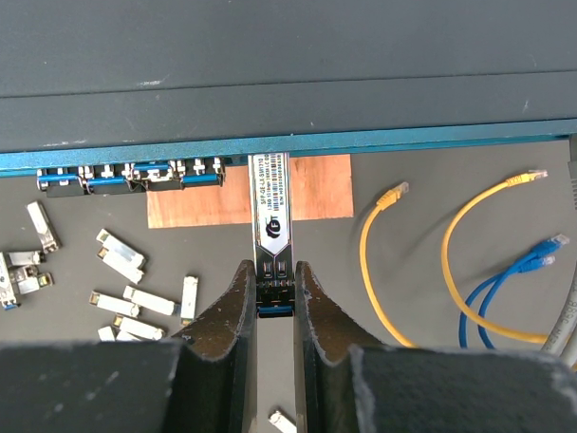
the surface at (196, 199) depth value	40 cm.
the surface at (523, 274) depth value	43 cm.
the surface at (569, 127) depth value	12 cm.
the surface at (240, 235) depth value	41 cm.
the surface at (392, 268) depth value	42 cm.
